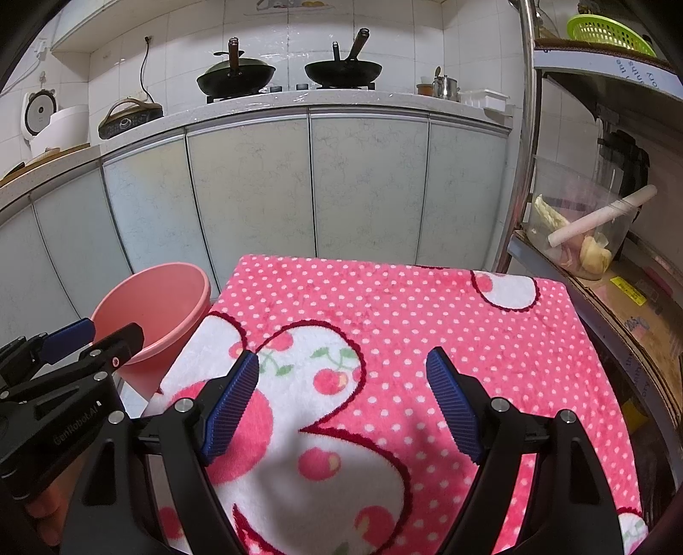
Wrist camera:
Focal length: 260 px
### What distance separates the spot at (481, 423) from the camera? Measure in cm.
6.3 cm

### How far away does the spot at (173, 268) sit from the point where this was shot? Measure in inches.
15.4 in

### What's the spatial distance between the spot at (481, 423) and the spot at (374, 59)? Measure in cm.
150.1 cm

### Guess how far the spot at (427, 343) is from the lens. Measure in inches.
10.5 in

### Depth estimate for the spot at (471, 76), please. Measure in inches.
33.1 in

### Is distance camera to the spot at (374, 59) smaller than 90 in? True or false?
true

